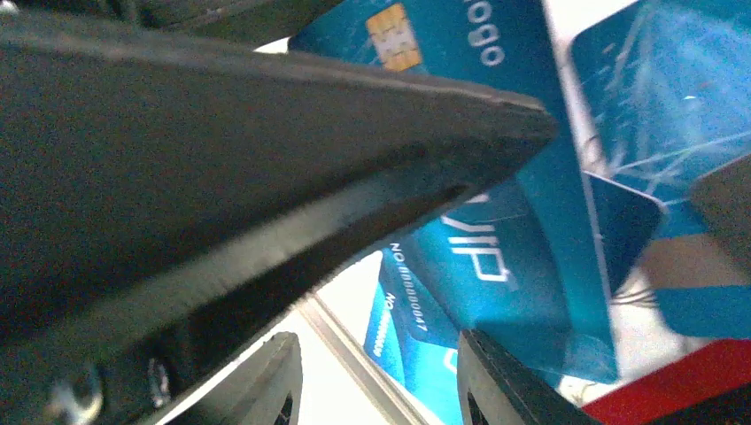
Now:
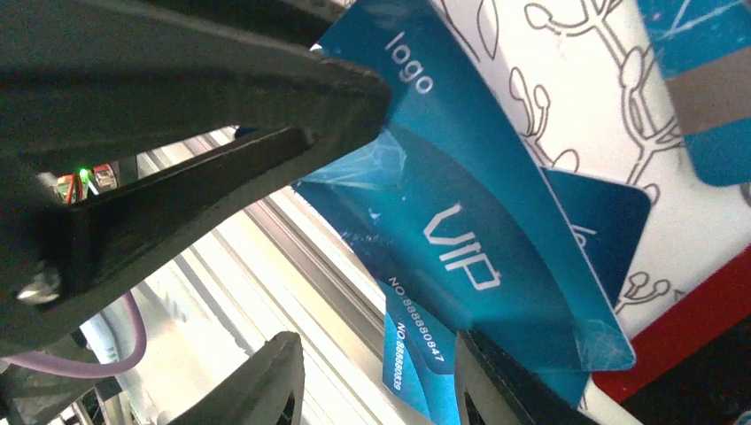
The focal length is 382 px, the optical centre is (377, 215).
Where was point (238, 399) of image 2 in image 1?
on the gripper
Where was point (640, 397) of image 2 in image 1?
out of view
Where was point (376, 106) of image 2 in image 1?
moved
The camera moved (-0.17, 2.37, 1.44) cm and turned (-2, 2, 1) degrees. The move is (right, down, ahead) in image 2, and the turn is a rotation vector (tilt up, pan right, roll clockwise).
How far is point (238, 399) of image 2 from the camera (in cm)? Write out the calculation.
Same point in image 1: it moves with the camera, so can't triangulate
Depth by eye ≈ 6.1 cm
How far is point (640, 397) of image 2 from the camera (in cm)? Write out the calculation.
Same point in image 1: out of view, so can't triangulate
Depth by eye ≈ 7.2 cm
